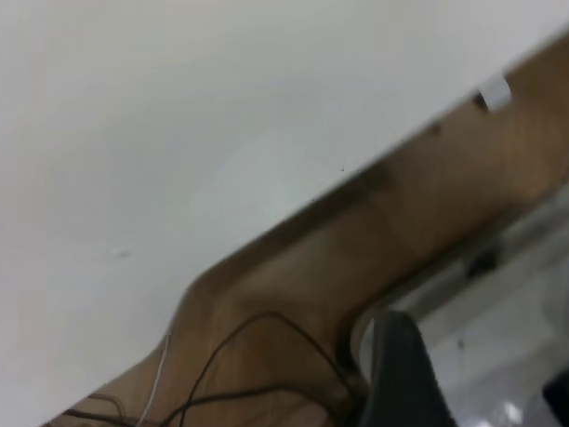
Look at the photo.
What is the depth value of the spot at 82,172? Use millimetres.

345mm

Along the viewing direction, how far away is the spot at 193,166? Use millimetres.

349mm

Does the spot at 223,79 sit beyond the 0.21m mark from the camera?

yes

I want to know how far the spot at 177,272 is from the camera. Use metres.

0.339m

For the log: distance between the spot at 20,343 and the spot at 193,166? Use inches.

5.6in

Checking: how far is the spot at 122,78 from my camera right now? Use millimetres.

354mm

